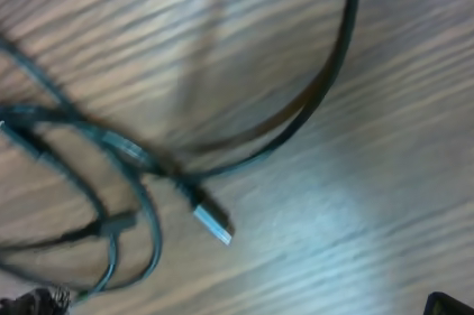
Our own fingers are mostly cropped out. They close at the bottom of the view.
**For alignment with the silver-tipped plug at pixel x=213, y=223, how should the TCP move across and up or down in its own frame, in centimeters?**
The alignment correction needed for the silver-tipped plug at pixel x=213, y=223 in gripper coordinates is 1.8 centimeters left and 3.5 centimeters down.

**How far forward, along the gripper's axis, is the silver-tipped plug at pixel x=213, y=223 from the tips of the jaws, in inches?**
The silver-tipped plug at pixel x=213, y=223 lies ahead of the gripper tips, along the gripper axis, by 3.9 inches.

